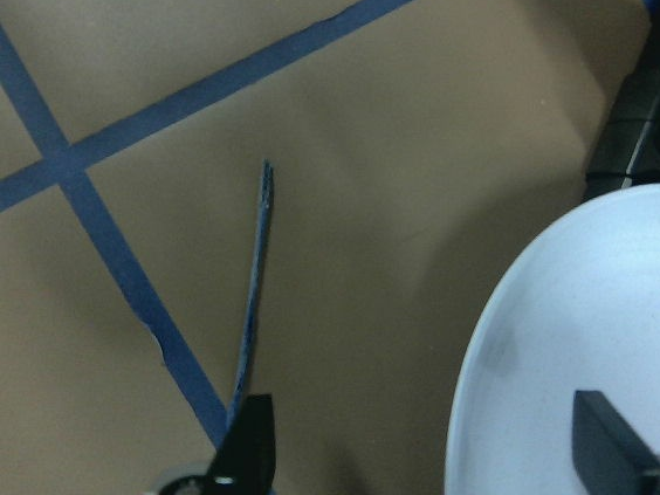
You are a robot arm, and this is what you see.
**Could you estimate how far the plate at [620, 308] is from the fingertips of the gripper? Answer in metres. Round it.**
approx. 0.09 m

